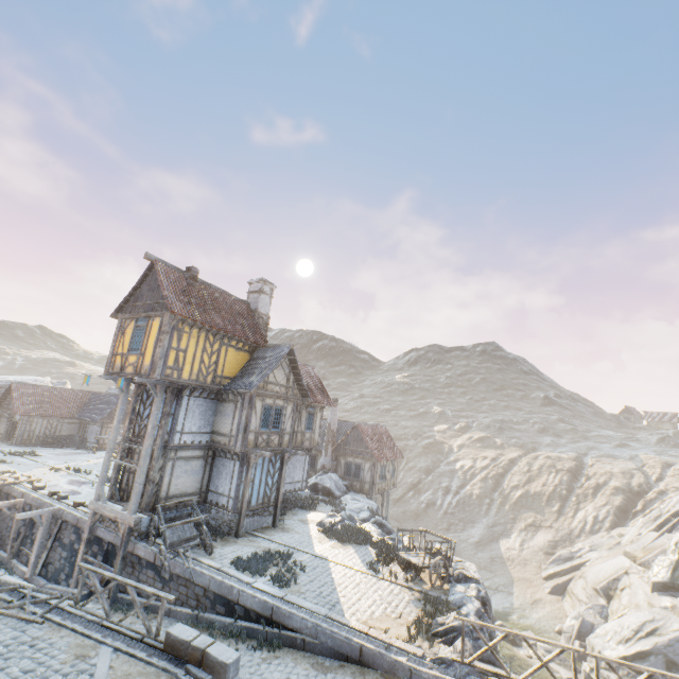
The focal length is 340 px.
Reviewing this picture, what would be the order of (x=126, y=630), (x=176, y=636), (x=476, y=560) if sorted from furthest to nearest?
(x=476, y=560)
(x=126, y=630)
(x=176, y=636)

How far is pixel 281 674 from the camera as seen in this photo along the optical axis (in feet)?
30.6

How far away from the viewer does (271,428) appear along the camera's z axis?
1888 cm

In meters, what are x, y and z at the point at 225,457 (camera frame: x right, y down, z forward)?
(-6.06, 6.28, 18.03)

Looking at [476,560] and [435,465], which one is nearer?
[476,560]

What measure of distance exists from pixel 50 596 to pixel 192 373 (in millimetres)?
9011

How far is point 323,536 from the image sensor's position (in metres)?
18.1

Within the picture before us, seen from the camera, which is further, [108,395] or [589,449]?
[589,449]

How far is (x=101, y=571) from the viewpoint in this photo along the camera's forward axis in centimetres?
959

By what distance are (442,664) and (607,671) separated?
69.3 ft

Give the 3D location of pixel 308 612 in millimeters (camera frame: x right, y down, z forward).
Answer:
(-994, 8676, 10781)

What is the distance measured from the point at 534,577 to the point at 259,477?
35.1 m

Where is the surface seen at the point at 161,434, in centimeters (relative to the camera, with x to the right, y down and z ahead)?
(-840, 449, 1605)

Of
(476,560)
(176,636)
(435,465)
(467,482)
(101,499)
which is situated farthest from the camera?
(435,465)

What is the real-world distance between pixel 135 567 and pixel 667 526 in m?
42.5

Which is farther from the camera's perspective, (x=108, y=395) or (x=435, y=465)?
(x=435, y=465)

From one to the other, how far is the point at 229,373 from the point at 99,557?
991 centimetres

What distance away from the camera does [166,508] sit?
52.5 feet

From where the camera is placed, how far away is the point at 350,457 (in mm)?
31250

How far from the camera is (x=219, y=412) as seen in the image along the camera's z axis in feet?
60.6

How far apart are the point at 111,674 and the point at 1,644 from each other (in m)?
3.00

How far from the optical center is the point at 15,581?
1025 centimetres

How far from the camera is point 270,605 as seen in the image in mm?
11078
